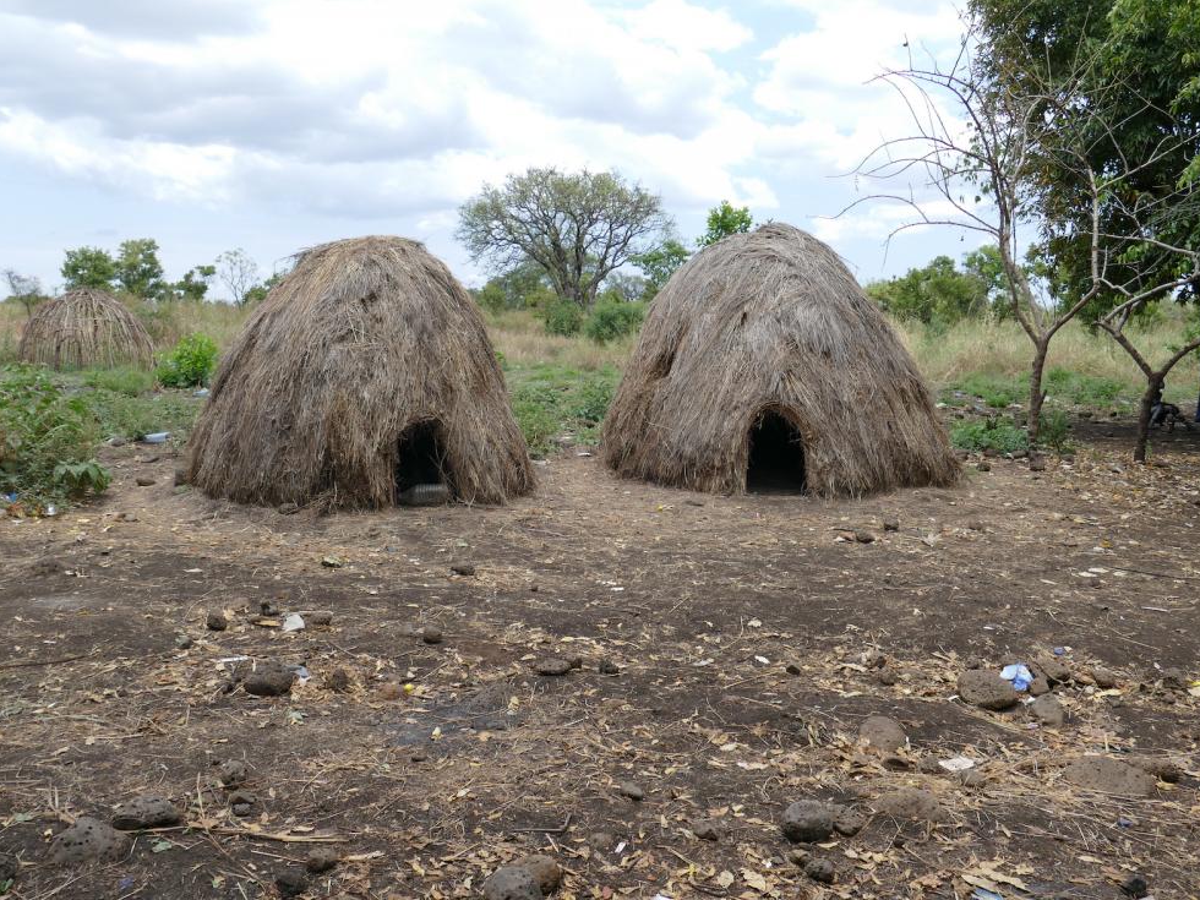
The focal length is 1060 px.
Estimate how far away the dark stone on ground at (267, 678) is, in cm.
419.5
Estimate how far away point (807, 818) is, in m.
3.19
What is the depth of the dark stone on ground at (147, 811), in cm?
315.4
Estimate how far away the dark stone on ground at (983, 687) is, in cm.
430.9
